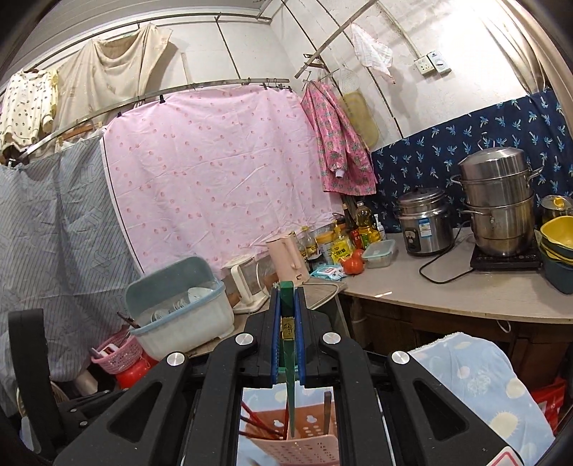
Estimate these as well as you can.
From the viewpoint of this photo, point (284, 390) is 478mm away.
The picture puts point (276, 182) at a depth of 1191mm.
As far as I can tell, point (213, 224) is 999mm from the camera.
